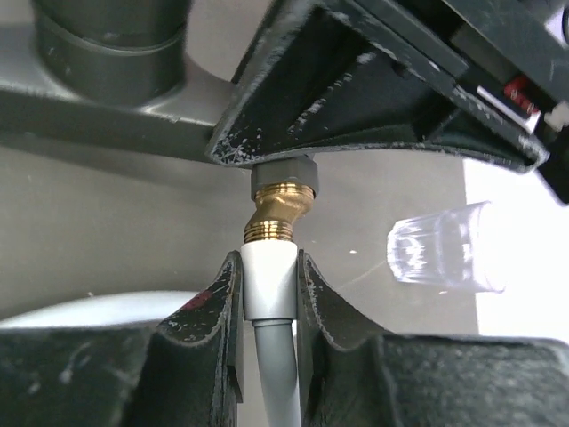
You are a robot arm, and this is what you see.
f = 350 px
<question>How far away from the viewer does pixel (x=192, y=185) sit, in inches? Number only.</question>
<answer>8.2</answer>
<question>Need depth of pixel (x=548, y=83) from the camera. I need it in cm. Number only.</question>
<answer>10.2</answer>
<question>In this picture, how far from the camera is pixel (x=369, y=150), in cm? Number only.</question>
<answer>35.2</answer>
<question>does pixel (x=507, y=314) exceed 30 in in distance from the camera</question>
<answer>No.</answer>
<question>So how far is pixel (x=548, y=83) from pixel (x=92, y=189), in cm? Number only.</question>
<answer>18.7</answer>
